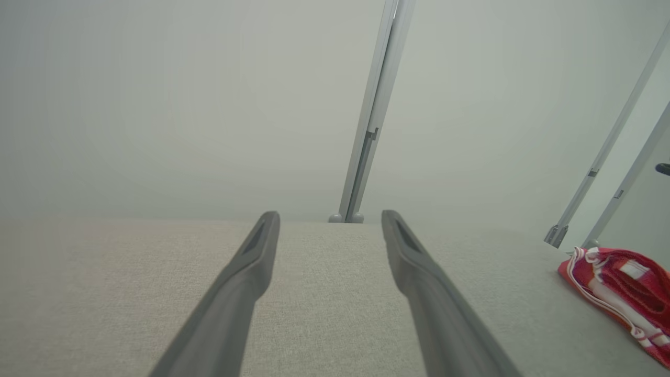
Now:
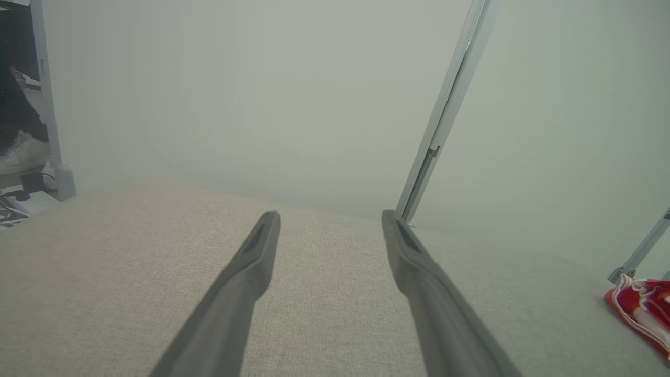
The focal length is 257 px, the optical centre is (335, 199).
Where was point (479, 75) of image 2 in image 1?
[409, 47]
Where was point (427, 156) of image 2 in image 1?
[367, 139]
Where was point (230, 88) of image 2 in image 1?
[110, 79]
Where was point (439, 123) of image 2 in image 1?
[374, 103]
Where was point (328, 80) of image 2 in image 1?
[239, 61]
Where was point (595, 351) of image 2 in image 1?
[565, 343]
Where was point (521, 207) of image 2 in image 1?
[463, 182]
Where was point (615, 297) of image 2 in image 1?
[570, 271]
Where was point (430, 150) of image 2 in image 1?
[368, 132]
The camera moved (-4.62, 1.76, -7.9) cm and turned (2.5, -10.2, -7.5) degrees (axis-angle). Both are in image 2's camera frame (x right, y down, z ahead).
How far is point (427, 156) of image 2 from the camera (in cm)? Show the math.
Match in image 1: (367, 139)
Lens distortion: small
Corrected for the turn = (367, 139) rotated by (-2.5, 10.2, 7.5) degrees = (422, 156)
Parallax in x = 422 - 427 = -5 px, too small to triangulate
Depth ≈ 75.7 cm
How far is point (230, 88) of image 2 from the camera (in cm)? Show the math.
Match in image 1: (110, 79)
Lens distortion: too large to triangulate
Depth ≈ 61.7 cm
